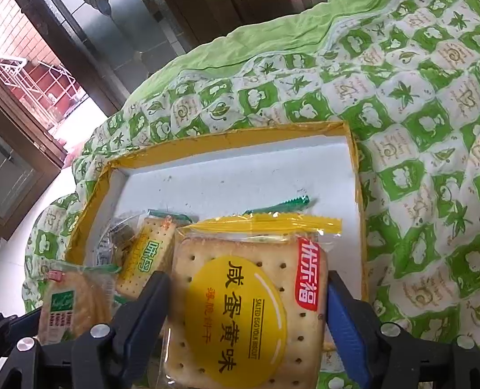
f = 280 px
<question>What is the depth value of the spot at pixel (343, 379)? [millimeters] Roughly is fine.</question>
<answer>About 147 mm from the camera.</answer>
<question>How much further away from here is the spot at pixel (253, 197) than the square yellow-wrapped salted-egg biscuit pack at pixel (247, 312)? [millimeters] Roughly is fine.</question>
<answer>159 mm farther.</answer>
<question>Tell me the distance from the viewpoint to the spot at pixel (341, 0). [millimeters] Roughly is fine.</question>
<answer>351 mm or so.</answer>
